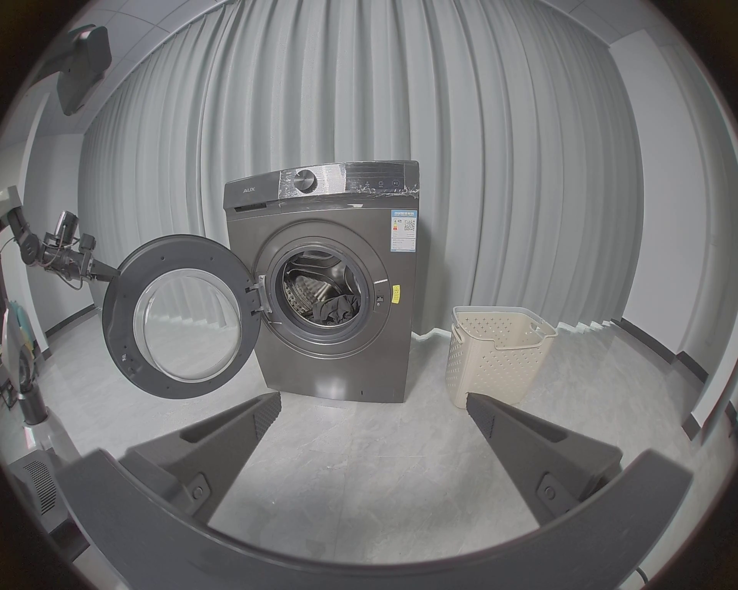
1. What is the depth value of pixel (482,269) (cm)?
108.4 centimeters
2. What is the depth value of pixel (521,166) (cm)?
82.7 centimeters
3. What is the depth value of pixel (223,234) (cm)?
109.8 centimeters
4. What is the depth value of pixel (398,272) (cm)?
54.8 centimeters
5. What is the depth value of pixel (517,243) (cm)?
100.2 centimeters
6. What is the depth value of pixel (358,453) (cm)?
54.9 centimeters
